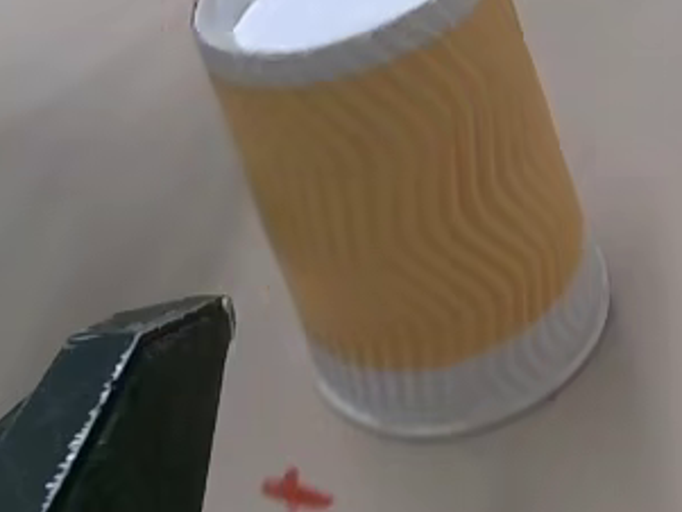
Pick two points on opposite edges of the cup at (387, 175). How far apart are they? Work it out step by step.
Real span ≈ 5.9 cm
Endpoints: (260, 219), (552, 119)
Apparent span = sqrt((552 - 260)^2 + (219 - 119)^2) = 309 px
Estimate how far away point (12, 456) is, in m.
0.063
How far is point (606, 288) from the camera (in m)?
0.202
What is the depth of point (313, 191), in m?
0.153
